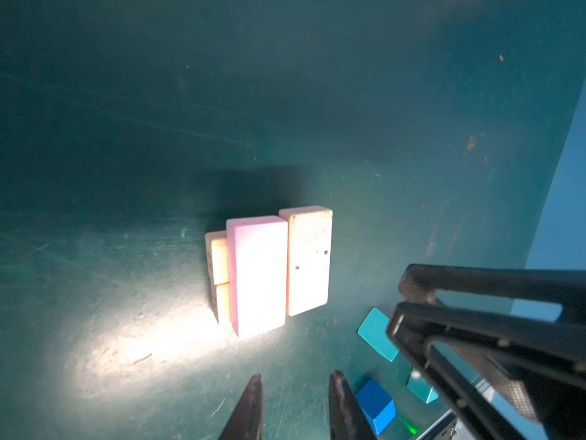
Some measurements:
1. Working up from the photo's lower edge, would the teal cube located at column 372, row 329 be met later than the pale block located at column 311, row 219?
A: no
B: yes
A
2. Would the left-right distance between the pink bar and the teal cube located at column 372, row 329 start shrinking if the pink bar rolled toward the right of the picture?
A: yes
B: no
A
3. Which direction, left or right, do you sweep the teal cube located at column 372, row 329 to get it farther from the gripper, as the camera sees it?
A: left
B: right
B
